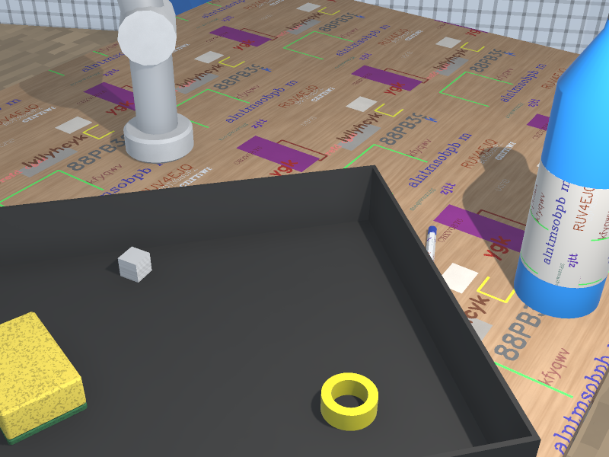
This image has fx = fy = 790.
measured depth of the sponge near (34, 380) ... 66.0 centimeters
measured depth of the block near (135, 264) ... 81.4 centimeters
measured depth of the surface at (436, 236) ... 90.8 centimeters
